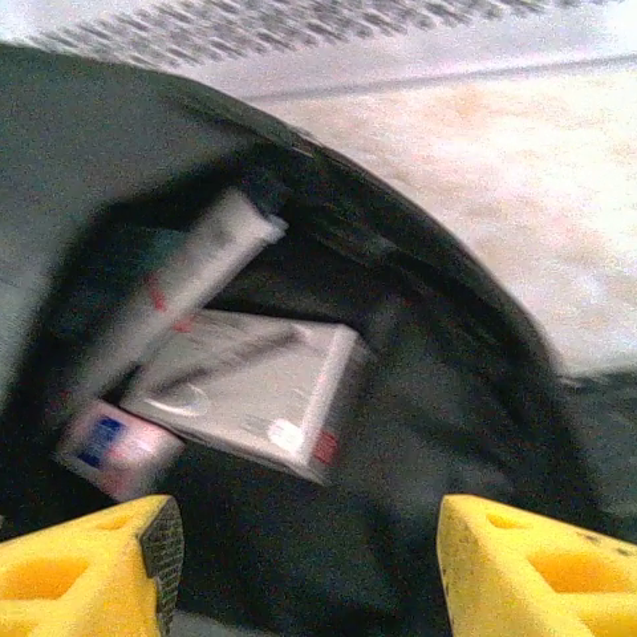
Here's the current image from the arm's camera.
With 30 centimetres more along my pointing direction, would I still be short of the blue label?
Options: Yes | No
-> No
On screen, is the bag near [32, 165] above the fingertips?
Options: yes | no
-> yes
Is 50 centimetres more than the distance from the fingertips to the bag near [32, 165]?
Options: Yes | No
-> Yes
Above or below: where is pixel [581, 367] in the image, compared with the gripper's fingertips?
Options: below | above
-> above
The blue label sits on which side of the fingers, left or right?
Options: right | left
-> left
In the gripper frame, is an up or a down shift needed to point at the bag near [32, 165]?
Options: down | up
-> up
